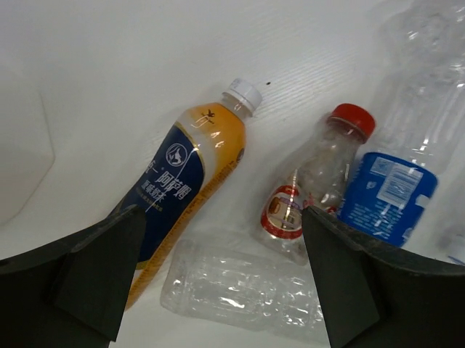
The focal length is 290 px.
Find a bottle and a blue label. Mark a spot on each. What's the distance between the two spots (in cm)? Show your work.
Bottle: pixel (317, 181), depth: about 24.6 cm
Blue label: pixel (389, 191), depth: about 23.0 cm
Gap across the image: about 5.6 cm
Depth gap = 24.6 - 23.0 = 1.6 cm
Straight-line distance = sqrt(gap across the image^2 + depth gap^2) = sqrt(5.6^2 + 1.6^2) = 5.8 cm
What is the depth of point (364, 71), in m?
0.283
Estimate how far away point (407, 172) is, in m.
0.229
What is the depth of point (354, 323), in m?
0.087
